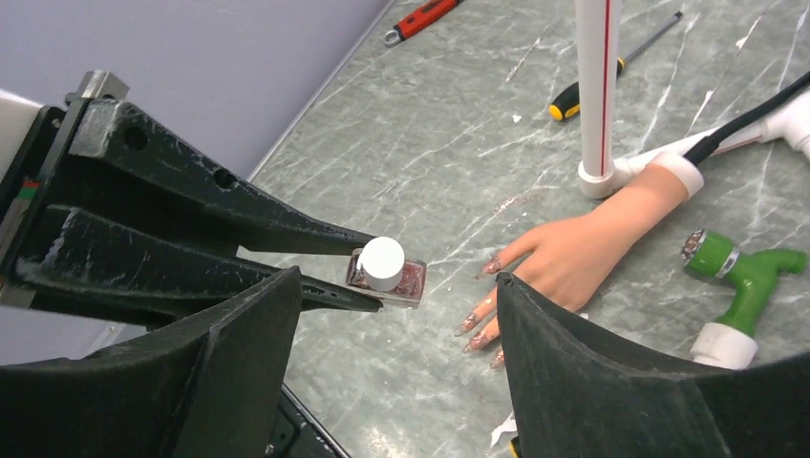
Suppose the green tap fitting and the white cap at (380, 261) traded spots. Would the green tap fitting then be nearer the camera than the white cap at (380, 261)? Answer: yes
Going sideways from the right border of the picture to the white cap at (380, 261), would the path cross the green tap fitting's horizontal position? Answer: yes
To close the horizontal gap between the green tap fitting and the gripper by moving only the gripper, should it be shifted right or left? Answer: right
